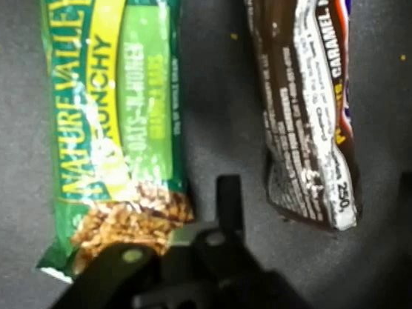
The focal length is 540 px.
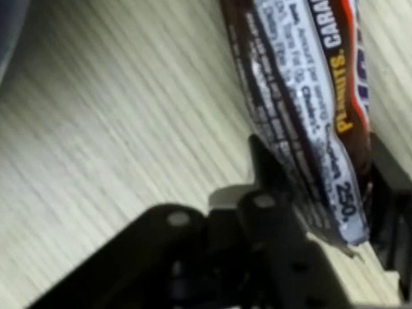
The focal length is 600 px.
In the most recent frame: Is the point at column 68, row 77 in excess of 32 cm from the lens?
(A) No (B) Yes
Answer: A
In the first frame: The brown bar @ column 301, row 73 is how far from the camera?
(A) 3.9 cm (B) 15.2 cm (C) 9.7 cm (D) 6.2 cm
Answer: B
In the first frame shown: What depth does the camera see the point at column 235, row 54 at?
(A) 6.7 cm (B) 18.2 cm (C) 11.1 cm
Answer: B
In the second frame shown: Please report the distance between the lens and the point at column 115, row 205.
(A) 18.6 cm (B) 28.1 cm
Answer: A
